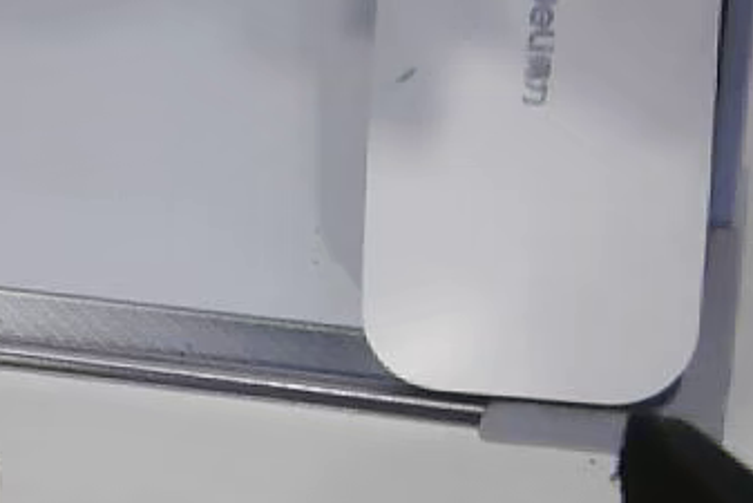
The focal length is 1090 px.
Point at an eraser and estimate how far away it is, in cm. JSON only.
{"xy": [541, 74], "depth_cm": 20.8}
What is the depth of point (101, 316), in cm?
25.2
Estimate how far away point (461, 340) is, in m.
0.211
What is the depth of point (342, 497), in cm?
24.7
